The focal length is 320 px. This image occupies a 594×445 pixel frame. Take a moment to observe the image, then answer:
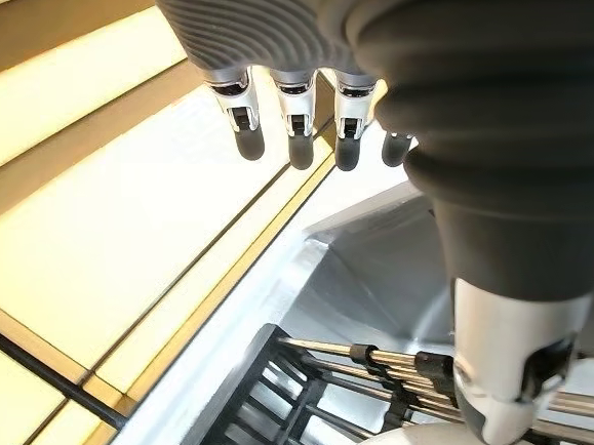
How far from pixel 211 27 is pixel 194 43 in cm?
1.1

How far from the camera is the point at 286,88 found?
0.14m

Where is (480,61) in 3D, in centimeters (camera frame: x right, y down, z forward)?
(2.6, -2.3, 4.6)

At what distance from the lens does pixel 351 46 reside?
0.204 feet

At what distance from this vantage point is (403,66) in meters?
0.05

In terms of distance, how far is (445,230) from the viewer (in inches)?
2.56

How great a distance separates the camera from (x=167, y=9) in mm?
79

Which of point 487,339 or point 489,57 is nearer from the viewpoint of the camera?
point 489,57

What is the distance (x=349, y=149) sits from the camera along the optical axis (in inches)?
6.96

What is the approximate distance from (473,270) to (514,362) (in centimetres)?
2.4

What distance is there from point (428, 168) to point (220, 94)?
10.3 centimetres

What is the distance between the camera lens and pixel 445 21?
0.05 metres

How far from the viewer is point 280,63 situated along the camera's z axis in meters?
0.09

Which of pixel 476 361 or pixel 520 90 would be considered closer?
pixel 520 90

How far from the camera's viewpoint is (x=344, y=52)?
0.08 meters

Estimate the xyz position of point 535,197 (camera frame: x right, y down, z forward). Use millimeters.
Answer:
(37, -4, 49)

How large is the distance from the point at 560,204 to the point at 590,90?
1.6cm

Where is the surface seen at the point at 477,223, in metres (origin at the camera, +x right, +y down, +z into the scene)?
(0.032, 0.000, 0.057)

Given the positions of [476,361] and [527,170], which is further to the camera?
[476,361]

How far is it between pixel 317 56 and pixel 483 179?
0.05m

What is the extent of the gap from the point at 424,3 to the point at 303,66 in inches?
1.84
